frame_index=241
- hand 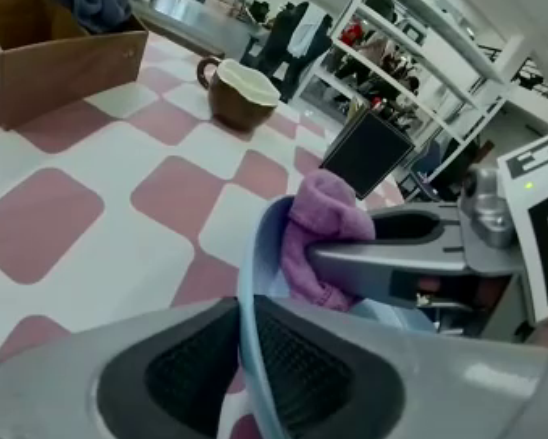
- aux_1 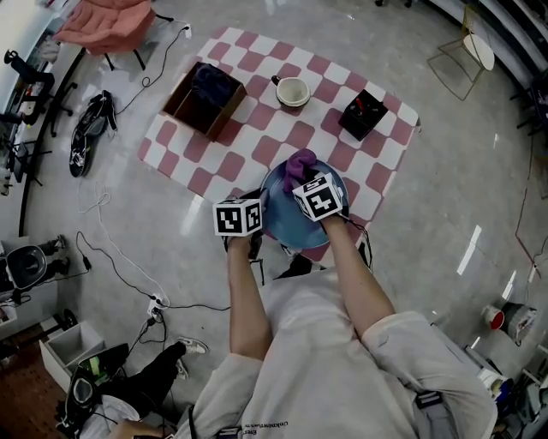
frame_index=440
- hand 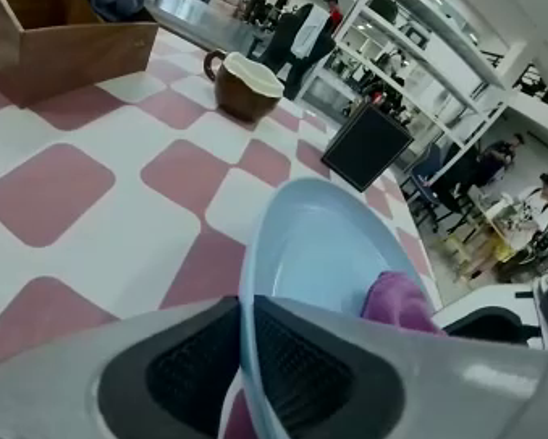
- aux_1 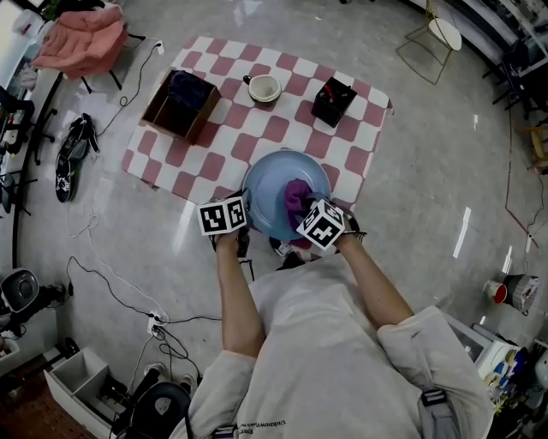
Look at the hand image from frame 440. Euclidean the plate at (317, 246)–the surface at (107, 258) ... 143 millimeters.
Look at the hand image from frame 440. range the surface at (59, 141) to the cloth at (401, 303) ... 287 millimeters.
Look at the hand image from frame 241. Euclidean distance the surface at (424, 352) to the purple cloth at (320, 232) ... 108 millimeters.
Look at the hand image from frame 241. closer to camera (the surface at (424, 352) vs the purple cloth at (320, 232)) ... The surface at (424, 352).
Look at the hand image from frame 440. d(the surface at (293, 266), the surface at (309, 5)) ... 2017 millimeters.
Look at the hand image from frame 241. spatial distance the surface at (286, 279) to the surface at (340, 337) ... 96 millimeters.
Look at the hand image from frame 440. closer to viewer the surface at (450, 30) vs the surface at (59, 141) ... The surface at (59, 141).
